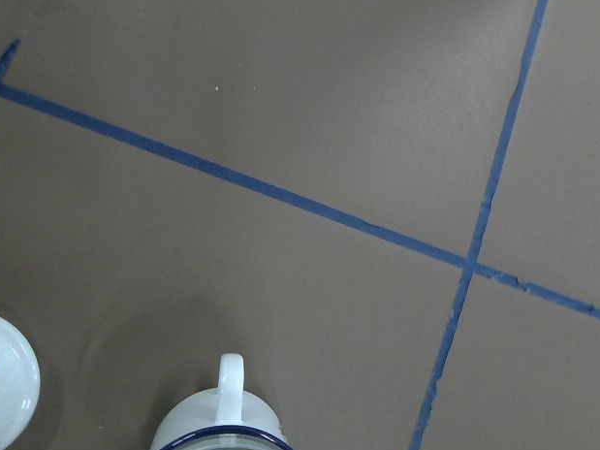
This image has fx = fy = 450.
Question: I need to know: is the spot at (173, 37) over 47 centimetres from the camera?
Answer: no

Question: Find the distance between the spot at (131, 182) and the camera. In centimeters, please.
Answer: 33.5 centimetres

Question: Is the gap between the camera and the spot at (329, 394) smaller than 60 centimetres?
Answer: yes

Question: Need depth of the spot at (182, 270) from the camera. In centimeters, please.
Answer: 33.8 centimetres

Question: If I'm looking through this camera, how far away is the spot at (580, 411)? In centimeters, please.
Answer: 39.4 centimetres

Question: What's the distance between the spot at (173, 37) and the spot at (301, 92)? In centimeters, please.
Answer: 10.8 centimetres

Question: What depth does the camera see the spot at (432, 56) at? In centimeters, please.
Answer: 38.9 centimetres

